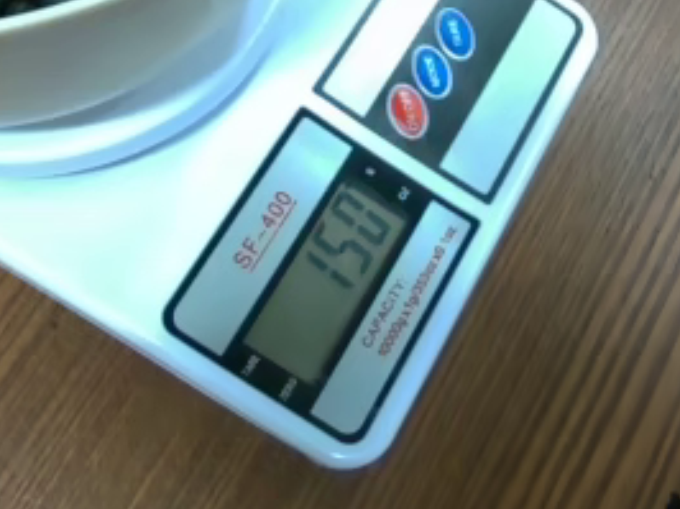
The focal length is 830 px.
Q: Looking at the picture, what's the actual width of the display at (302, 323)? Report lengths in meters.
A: 0.020 meters
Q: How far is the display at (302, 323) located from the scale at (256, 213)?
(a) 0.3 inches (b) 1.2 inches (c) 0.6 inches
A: (b) 1.2 inches
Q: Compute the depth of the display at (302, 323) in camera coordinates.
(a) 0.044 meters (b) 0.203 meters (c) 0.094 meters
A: (b) 0.203 meters
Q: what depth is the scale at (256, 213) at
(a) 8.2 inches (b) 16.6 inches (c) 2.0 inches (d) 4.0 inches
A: (a) 8.2 inches
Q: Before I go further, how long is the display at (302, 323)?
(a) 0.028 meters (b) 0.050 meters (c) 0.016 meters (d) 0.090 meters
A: (b) 0.050 meters
